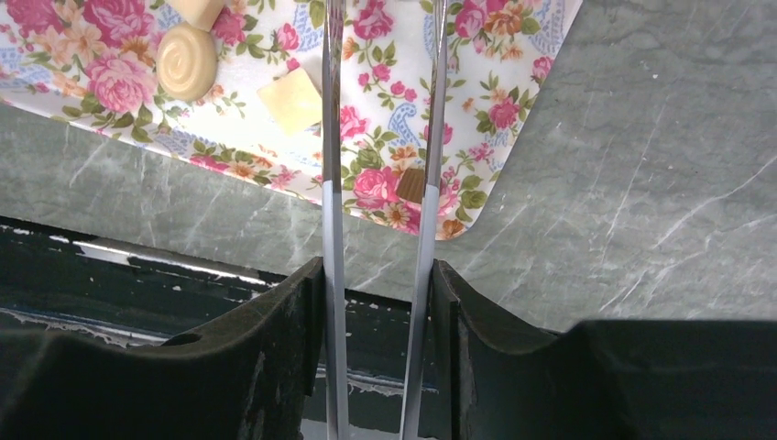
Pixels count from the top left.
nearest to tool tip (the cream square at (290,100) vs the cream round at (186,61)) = The cream square
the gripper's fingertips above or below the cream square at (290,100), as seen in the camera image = Below
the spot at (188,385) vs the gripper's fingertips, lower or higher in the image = Lower
